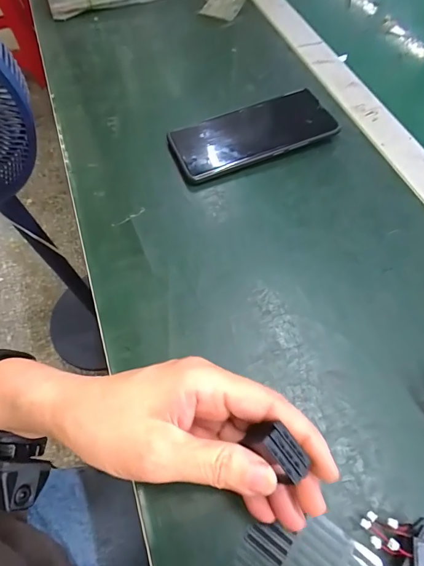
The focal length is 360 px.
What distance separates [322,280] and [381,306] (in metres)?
0.048

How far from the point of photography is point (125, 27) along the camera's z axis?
0.488 m

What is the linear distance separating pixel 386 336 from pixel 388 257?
7.0cm

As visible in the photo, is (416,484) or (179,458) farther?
(416,484)

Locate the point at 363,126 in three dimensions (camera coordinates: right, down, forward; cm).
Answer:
(15.7, -16.2, 37.7)

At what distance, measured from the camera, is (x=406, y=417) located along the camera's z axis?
0.242 meters

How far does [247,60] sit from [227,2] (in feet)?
0.414

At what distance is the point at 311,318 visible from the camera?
0.280 m

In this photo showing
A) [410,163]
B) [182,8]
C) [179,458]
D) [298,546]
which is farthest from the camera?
[182,8]

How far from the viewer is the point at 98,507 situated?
1.235ft

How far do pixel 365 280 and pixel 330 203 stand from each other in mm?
79

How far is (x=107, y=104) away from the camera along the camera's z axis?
416 millimetres

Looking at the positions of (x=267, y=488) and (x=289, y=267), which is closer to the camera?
(x=267, y=488)

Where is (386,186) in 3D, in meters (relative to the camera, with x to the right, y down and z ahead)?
(0.163, -0.090, 0.341)

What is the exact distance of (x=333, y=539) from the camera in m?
0.213

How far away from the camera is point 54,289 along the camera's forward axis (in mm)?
1116

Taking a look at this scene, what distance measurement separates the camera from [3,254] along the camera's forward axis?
1164 mm

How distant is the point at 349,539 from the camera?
213 millimetres

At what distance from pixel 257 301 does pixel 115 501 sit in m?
0.271

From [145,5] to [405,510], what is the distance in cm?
64.3

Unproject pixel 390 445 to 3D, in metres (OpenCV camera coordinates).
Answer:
(0.115, 0.105, 0.235)

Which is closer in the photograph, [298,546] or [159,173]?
[298,546]

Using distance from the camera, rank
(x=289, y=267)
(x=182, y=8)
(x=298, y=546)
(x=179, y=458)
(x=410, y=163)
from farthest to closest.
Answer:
(x=182, y=8), (x=410, y=163), (x=289, y=267), (x=298, y=546), (x=179, y=458)
